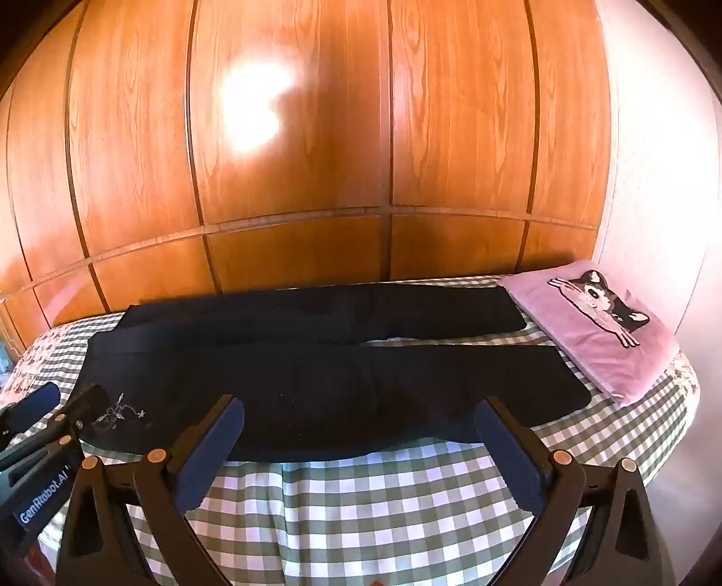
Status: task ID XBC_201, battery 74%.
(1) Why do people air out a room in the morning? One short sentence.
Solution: It lets stale, damp air out and fresh air in.
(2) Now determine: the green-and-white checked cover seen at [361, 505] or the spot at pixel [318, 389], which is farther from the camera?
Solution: the spot at pixel [318, 389]
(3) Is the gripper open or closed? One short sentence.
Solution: The grippers in view look open.
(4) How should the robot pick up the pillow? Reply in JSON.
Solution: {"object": "pillow", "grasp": "pinch a soft edge or corner", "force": "gentle", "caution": "avoid snagging the cover"}
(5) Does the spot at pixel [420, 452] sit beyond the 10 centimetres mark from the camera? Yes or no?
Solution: yes
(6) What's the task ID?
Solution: The task ID is XBC_201.
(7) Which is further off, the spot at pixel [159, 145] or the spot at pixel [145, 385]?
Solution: the spot at pixel [159, 145]
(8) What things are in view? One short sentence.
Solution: I can see black trousers, a checked cover on a bed, a pink pillow with an animal design, wood panels, a pale wall and robot grippers.
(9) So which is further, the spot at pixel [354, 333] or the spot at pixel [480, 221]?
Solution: the spot at pixel [480, 221]
